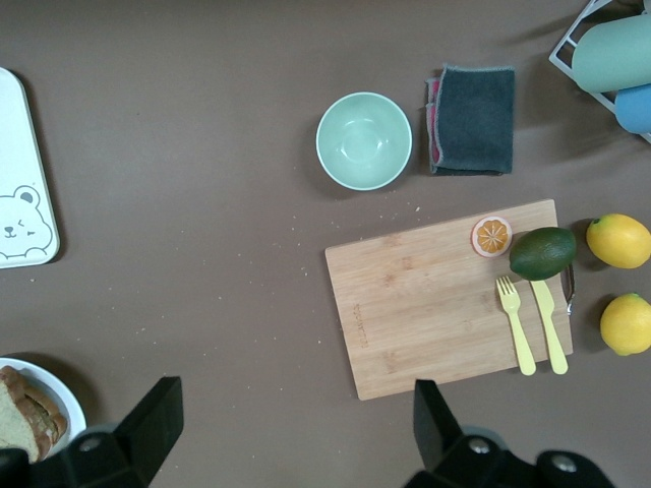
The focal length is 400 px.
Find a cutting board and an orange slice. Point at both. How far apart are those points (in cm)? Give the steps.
Cutting board: at (423, 317), depth ≈ 57.1 cm
Orange slice: at (491, 238), depth ≈ 54.9 cm
Gap across the image ≈ 14.6 cm
Depth gap = 57.1 − 54.9 = 2.2 cm
Total distance = √(gap across the image² + depth gap²) = √(14.6² + 2.2²) = 14.8 cm
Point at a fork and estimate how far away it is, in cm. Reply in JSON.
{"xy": [510, 297], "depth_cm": 55.6}
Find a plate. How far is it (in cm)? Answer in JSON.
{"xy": [37, 376], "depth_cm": 56.8}
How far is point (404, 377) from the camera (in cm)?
58.6
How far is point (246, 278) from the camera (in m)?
0.57
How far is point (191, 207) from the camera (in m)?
0.56
